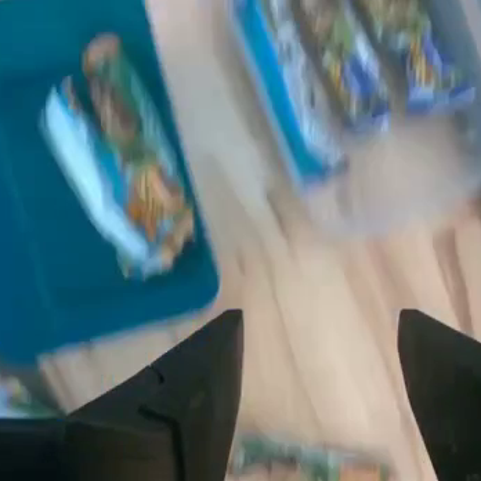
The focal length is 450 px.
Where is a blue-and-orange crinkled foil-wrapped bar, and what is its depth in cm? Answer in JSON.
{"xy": [340, 47], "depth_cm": 28.6}
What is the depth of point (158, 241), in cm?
28.8
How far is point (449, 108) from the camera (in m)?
0.301
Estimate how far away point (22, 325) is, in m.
0.254
